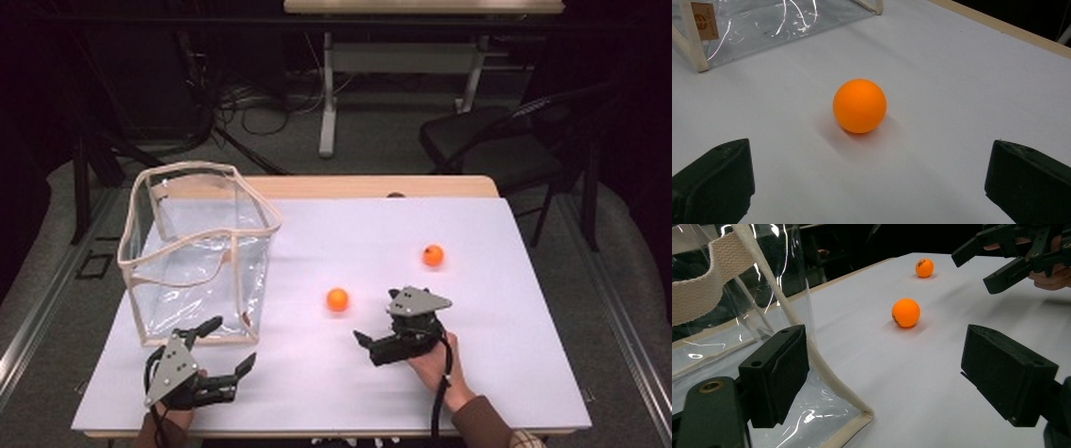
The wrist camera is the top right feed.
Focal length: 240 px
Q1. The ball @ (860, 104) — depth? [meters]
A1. 0.164 m.

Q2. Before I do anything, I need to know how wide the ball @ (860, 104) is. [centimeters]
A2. 3.8 cm.

